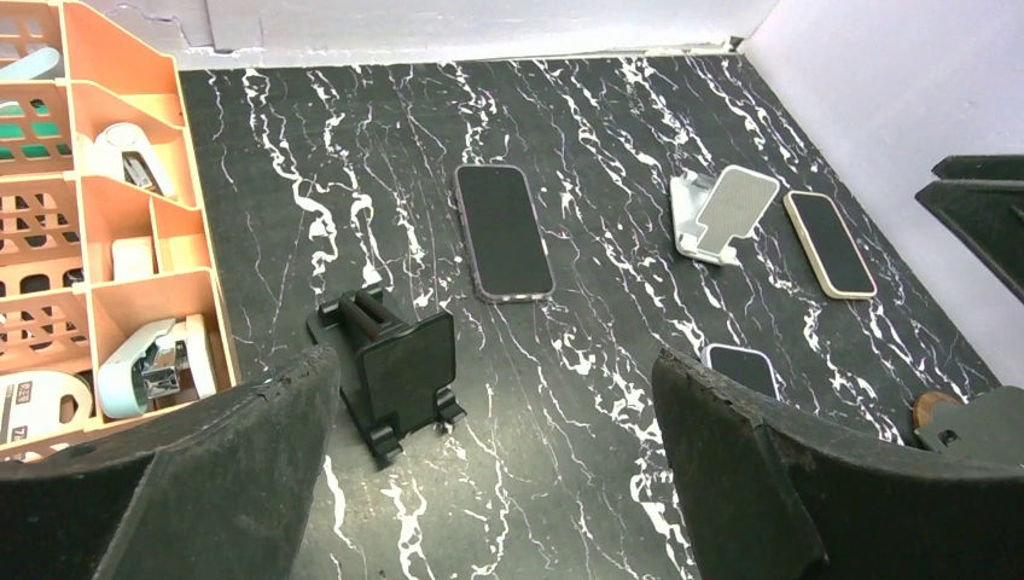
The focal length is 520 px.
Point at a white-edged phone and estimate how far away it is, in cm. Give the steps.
Location: (740, 366)
Opposite edges: (707, 346), (774, 380)
Size in the image = sqrt((774 - 707)**2 + (380 - 346)**2) = 75 px
Real size ~ 7.6 cm
Distance = focal length * real size / size in the image = 520 * 7.6 / 75 = 52.7 cm
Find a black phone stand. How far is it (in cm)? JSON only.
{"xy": [391, 369], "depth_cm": 33.0}
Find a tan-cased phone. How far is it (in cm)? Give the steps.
Location: (828, 242)
Opposite edges: (800, 191), (855, 300)
Size in the image = sqrt((855 - 800)**2 + (300 - 191)**2) = 122 px
Real size ~ 15.7 cm
Distance = focal length * real size / size in the image = 520 * 15.7 / 122 = 66.9 cm
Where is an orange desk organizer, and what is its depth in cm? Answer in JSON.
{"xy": [133, 242], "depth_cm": 34.8}
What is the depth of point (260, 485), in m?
0.100
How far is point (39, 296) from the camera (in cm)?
27.9
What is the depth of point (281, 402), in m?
0.110
